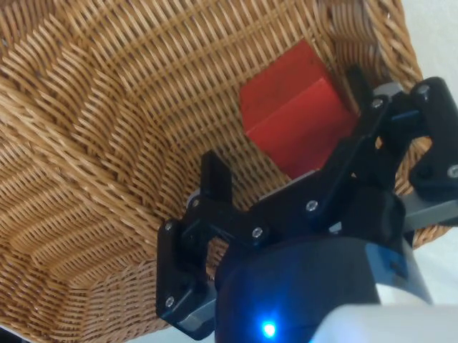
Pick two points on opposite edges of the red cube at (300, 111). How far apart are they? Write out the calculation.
Physical size ~ 5.3 cm
Opposite edges: (257, 145), (333, 86)
Size in pixels = sqrt((333 - 257)**2 + (145 - 86)**2) = 96 px
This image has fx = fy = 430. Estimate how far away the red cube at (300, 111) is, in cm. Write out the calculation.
Distance = focal length * physical size / size in pixels = 430 * 5.3 / 96 = 23.7 cm
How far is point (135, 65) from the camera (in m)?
0.269
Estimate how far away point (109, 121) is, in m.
0.270
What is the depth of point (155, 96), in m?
0.284
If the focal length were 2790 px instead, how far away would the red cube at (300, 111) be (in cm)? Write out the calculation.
Distance = focal length * physical size / size in pixels = 2790 * 5.3 / 96 = 154.0 cm
